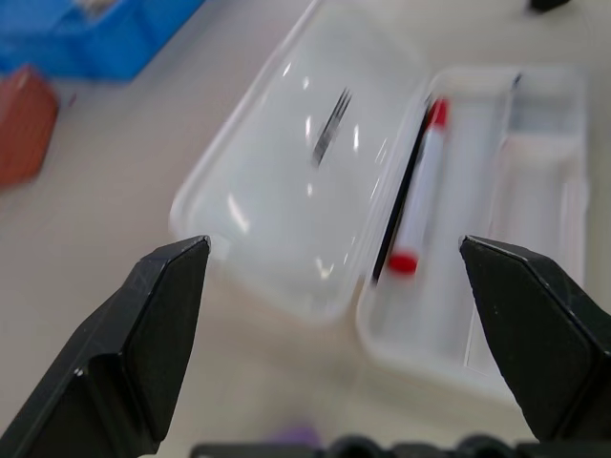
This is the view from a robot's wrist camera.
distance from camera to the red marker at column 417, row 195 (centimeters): 20.5
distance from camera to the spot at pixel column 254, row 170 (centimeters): 16.5
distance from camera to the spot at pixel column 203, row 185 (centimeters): 14.9
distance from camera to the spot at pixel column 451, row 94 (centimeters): 24.9
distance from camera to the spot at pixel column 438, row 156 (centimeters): 22.1
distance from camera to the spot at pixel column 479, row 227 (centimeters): 19.3
